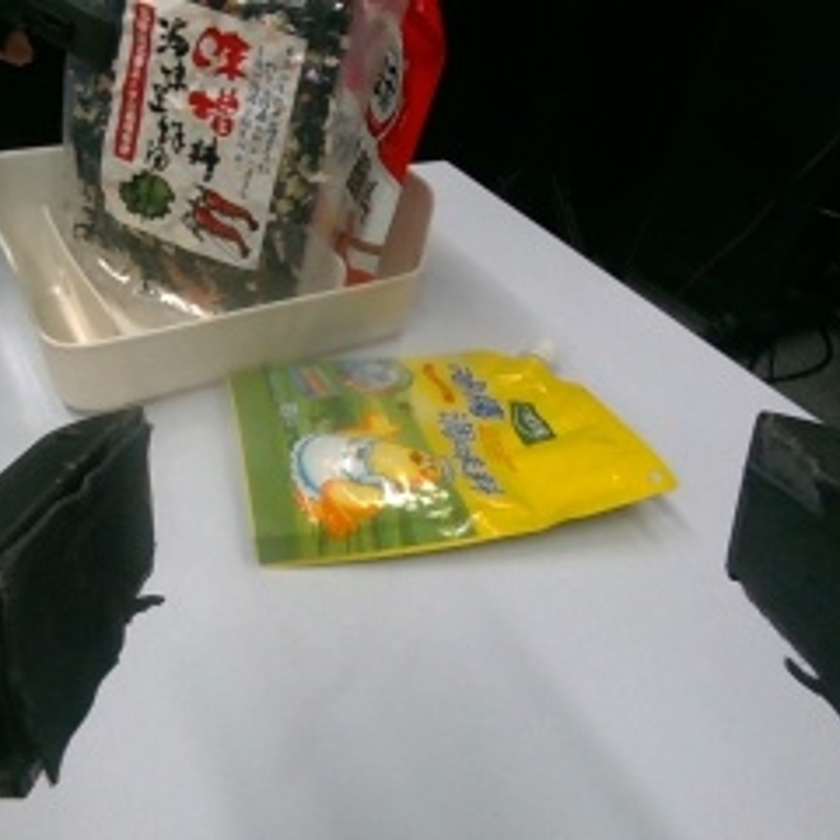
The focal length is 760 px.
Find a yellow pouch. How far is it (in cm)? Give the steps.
Pixel: (439, 442)
Opposite edges: (245, 474), (624, 426)
Span in pixels = sqrt((624 - 245)^2 + (474 - 426)^2) = 382 px
Actual span: about 19.8 cm
Depth = focal length * actual span / span in pixels = 760 * 19.8 / 382 = 39.4 cm
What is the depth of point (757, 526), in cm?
8.9
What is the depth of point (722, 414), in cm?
45.3
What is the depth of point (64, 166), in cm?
43.0
